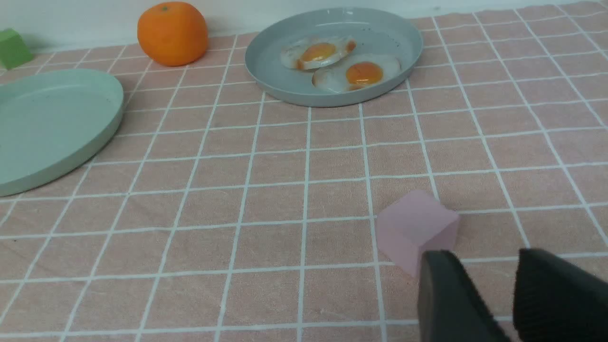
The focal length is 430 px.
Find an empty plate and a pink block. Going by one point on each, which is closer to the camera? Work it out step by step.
Empty plate: at (47, 123), depth: about 46.2 cm
Pink block: at (413, 227), depth: about 26.8 cm
Depths: 26.8 < 46.2
Answer: pink block
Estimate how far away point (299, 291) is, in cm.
28.3
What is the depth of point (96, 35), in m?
0.616
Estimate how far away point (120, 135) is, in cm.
43.5
